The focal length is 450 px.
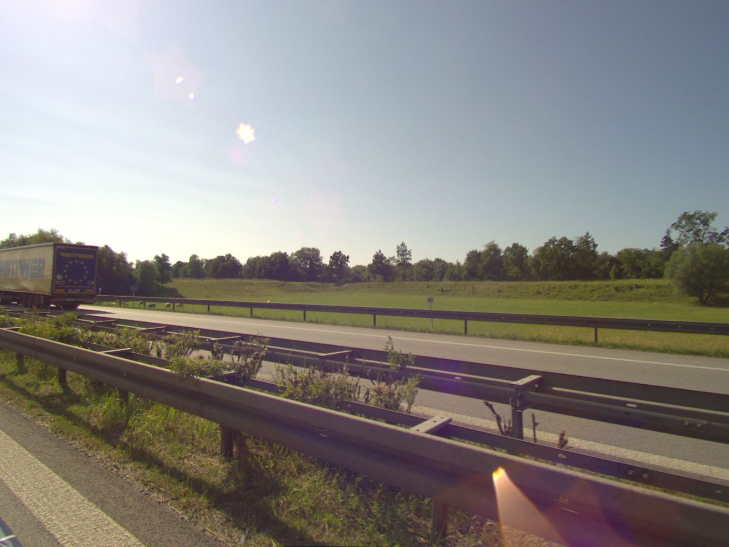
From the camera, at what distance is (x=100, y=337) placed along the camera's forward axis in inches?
482

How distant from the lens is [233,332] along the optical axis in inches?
603

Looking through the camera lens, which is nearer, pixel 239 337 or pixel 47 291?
pixel 239 337

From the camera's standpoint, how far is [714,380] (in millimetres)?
7982

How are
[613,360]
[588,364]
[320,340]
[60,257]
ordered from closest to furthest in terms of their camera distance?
[588,364] → [613,360] → [320,340] → [60,257]

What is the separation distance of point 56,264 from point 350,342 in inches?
862

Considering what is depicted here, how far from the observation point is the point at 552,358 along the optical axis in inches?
404

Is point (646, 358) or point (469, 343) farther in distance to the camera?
point (469, 343)

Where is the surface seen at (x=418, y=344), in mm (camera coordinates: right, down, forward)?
(1443, 1877, 12425)

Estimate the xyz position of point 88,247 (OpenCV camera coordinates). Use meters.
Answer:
(-16.23, -1.47, 25.52)

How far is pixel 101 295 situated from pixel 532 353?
2516cm

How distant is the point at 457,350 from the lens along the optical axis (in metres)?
11.5

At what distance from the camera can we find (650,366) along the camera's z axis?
938 cm

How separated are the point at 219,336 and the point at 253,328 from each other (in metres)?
3.50

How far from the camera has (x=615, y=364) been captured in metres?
9.54

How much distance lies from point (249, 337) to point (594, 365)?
8.94 m

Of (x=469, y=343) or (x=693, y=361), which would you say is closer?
(x=693, y=361)

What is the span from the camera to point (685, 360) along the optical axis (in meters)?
10.7

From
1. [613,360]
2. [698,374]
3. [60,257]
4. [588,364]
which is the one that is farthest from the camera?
[60,257]

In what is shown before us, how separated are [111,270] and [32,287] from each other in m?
6.28

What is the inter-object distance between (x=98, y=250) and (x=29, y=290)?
6.62m

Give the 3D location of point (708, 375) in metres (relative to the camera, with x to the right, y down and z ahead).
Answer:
(5.97, 1.73, 8.42)

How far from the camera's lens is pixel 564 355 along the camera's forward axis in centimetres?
1092
